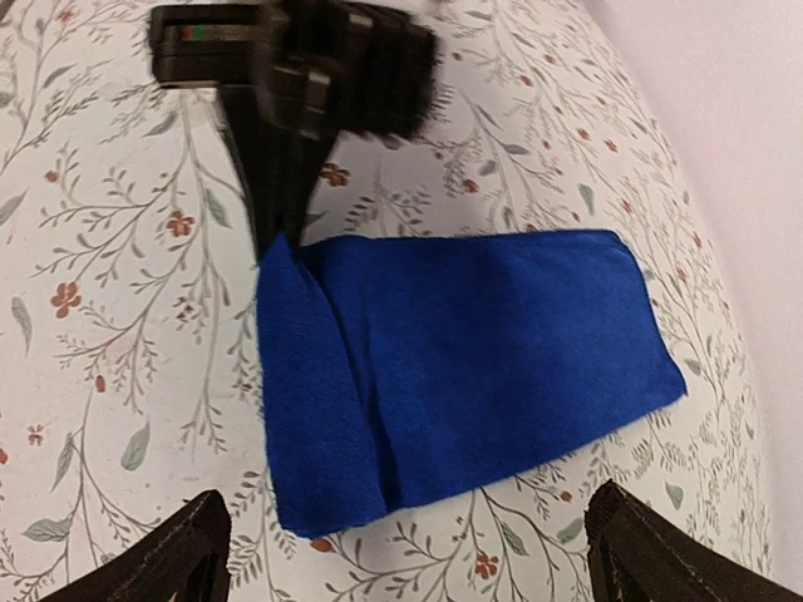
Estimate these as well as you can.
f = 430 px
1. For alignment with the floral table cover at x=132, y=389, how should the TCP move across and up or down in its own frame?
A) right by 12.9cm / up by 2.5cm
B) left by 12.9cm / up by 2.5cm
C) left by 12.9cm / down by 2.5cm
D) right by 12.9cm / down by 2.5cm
C
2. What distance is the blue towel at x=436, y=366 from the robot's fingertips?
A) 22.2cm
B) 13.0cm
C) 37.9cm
B
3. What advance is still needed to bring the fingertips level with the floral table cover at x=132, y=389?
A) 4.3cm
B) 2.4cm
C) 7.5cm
C
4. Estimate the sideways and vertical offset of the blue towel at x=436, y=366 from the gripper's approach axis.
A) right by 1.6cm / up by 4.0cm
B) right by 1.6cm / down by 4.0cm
B
